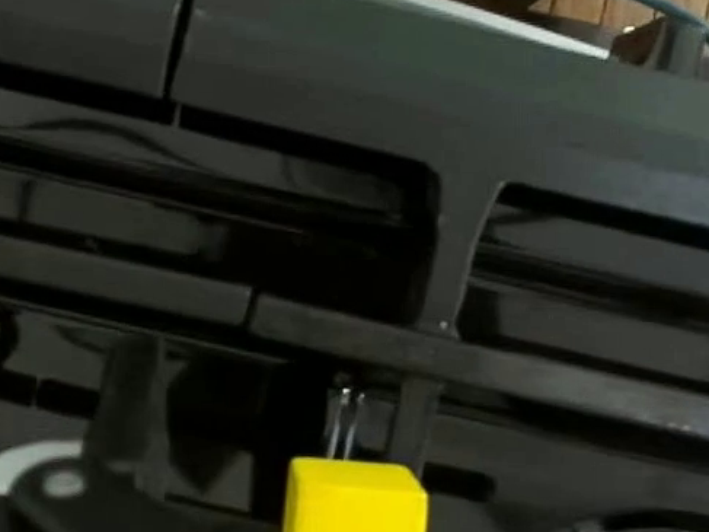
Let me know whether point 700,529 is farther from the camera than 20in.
No.
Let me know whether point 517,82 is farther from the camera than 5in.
Yes.
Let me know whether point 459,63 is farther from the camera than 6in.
Yes.
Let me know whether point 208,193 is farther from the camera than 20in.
No.
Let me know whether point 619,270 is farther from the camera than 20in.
No.
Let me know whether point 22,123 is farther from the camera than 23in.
No.
